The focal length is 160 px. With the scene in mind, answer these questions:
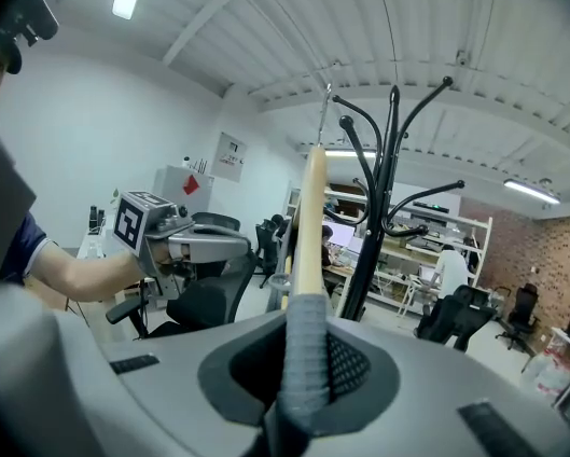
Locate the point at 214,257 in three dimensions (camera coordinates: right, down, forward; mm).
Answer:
(-86, 35, 191)

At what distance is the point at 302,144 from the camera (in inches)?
134.13

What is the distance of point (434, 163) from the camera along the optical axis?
194.6 centimetres

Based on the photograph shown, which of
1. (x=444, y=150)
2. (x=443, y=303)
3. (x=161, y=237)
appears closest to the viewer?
(x=161, y=237)

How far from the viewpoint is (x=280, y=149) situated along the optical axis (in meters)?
2.897

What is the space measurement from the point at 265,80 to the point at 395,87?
206.7 centimetres

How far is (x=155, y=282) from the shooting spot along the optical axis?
7.09 inches

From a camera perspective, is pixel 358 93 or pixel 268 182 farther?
pixel 268 182

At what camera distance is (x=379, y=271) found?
2.475m

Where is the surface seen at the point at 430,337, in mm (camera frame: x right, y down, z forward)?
(1285, 1008, 959)

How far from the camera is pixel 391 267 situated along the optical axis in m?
2.534

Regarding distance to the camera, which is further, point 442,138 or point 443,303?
point 442,138

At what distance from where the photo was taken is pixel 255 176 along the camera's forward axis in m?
2.572

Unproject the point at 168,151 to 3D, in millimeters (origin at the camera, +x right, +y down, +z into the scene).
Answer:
(-1385, -892, 1616)

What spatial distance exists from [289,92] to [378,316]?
137.06 inches

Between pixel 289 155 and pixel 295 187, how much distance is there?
0.736 m

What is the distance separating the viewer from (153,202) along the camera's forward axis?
191 millimetres

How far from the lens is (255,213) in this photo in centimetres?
280.9

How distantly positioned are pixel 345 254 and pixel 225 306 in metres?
1.926

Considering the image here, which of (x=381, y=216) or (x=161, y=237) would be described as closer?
(x=161, y=237)

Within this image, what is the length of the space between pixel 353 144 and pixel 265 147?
2656 millimetres

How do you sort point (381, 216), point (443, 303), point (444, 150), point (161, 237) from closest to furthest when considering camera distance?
point (161, 237) < point (381, 216) < point (443, 303) < point (444, 150)

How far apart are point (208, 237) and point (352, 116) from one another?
2.597 metres
